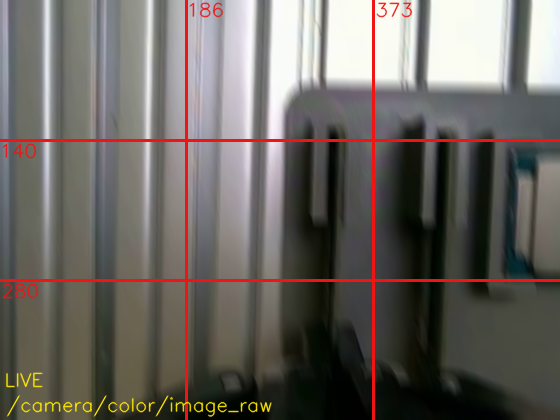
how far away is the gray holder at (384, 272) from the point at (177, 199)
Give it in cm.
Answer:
8.5 centimeters
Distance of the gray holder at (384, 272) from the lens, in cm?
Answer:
17.0 centimeters
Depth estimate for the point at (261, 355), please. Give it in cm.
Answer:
17.9 centimeters
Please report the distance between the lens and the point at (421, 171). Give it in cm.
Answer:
14.9 centimeters
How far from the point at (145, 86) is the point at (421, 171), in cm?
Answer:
10.9 centimeters
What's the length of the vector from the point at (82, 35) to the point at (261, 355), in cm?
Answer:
14.4 centimeters
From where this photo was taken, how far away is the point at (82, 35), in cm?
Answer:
17.7 centimeters
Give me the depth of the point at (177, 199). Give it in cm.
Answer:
17.9 centimeters
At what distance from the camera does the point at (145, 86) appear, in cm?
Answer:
17.7 centimeters
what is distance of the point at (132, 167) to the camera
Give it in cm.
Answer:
17.8 centimeters
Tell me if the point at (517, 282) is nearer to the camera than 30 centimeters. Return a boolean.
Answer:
true
